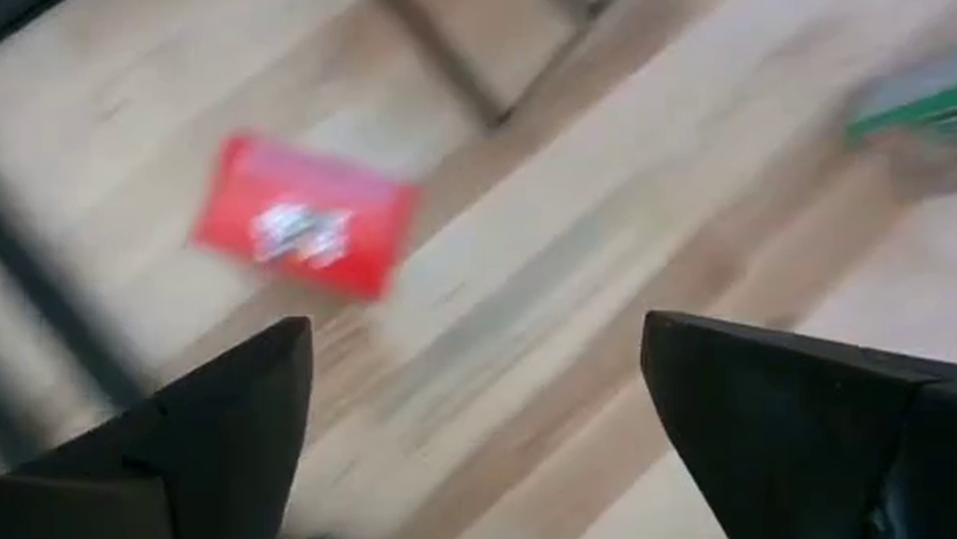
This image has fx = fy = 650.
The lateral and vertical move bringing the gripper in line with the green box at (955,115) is 26.2 cm to the right and 0.1 cm up.
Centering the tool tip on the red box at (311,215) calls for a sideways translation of 4.7 cm to the left.
